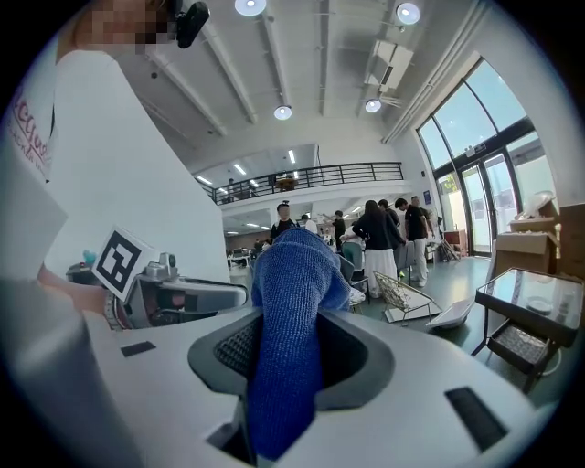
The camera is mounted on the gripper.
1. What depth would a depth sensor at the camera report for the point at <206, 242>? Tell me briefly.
About 8.1 ft.
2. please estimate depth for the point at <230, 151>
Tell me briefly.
17.0 ft from the camera.
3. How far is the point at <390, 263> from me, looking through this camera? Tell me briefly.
Roughly 5.7 ft.
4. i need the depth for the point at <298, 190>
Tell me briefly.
15.0 ft.
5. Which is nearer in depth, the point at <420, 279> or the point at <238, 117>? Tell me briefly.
Should be the point at <420, 279>.
